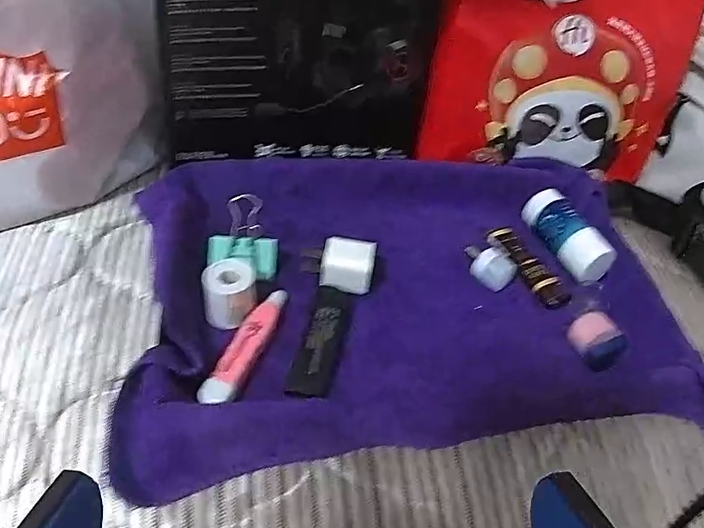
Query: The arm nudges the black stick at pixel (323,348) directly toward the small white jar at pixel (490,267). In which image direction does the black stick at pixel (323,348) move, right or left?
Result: Right
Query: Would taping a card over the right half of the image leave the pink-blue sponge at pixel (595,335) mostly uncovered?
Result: No
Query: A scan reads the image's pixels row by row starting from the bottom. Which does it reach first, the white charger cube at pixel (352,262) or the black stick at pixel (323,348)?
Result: The black stick
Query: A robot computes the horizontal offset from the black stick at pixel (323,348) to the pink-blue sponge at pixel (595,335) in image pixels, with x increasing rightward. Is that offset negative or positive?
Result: Positive
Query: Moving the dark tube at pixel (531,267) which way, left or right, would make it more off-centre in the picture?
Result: Right
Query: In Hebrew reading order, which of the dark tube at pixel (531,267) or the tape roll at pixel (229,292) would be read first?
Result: The dark tube
